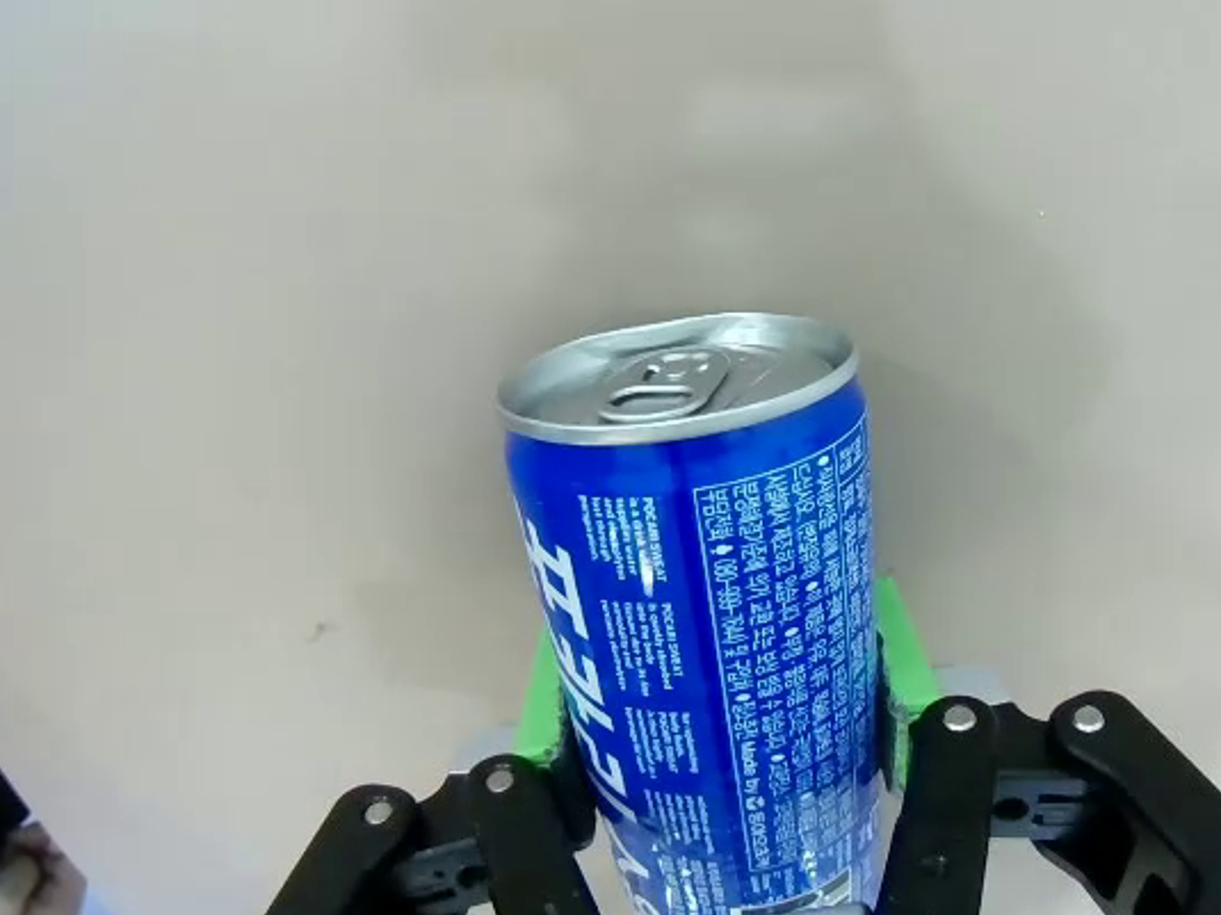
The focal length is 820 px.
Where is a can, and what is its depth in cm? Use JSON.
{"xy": [688, 452], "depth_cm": 9.4}
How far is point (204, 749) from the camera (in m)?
0.183
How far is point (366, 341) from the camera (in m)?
0.141
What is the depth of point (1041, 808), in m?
0.094
